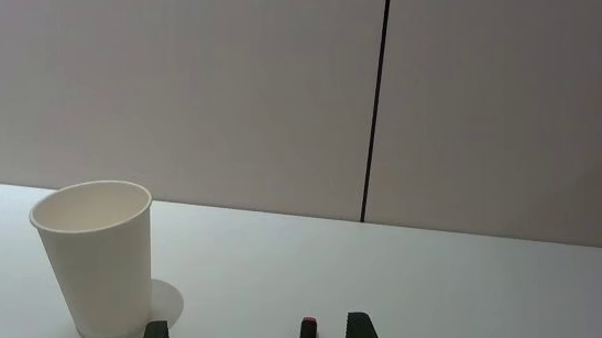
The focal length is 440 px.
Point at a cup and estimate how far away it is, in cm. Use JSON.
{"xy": [104, 298], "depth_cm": 32.8}
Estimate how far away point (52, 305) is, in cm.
39.5
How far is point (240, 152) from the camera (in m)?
0.522
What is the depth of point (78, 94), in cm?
54.3
